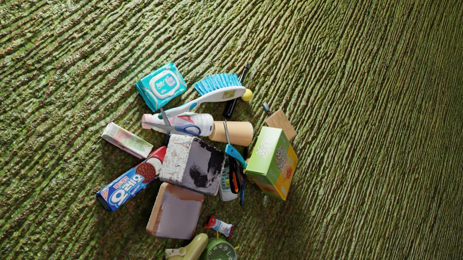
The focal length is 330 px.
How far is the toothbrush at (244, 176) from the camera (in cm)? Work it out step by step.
Opposite edges: (246, 146), (241, 205)
Physical span across the line of sight ≈ 18.9 cm
Span in pixels = sqrt((246 - 241)^2 + (205 - 146)^2) = 59 px
Distance from the camera = focal length * physical span / span in pixels = 330 * 18.9 / 59 = 105.7 cm
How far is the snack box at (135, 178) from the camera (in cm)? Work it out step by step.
Opposite edges: (98, 199), (166, 148)
Physical span across the line of sight ≈ 22.0 cm
Span in pixels = sqrt((166 - 98)^2 + (199 - 148)^2) = 85 px
Distance from the camera = focal length * physical span / span in pixels = 330 * 22.0 / 85 = 85.4 cm
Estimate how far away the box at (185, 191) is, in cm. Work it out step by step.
Opposite edges: (196, 137), (172, 238)
Physical span across the line of sight ≈ 27.6 cm
Span in pixels = sqrt((196 - 172)^2 + (238 - 137)^2) = 104 px
Distance from the camera = focal length * physical span / span in pixels = 330 * 27.6 / 104 = 87.6 cm
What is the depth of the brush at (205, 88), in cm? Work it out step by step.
Opposite edges: (165, 111), (245, 87)
Physical span across the line of sight ≈ 24.3 cm
Span in pixels = sqrt((245 - 165)^2 + (111 - 87)^2) = 84 px
Distance from the camera = focal length * physical span / span in pixels = 330 * 24.3 / 84 = 95.5 cm
